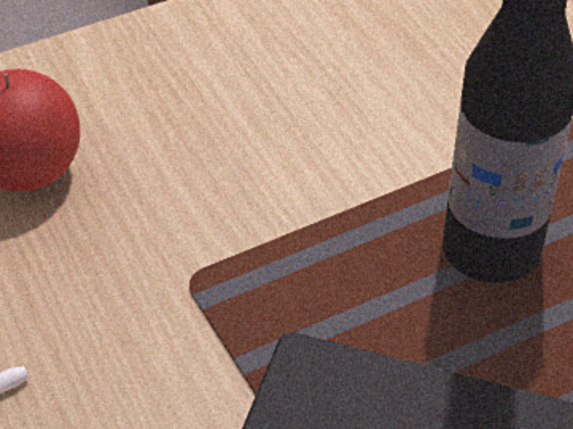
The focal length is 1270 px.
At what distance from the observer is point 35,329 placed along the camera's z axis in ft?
2.461

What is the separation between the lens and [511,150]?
2.267 feet

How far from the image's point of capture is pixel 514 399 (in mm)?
697

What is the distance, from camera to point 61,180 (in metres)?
0.837

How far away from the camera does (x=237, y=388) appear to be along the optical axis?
720mm

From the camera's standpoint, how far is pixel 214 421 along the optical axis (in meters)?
0.704

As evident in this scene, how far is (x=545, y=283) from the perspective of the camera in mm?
769

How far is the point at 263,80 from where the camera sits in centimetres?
90.4

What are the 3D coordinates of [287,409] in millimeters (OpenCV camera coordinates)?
(1, 107, 693)
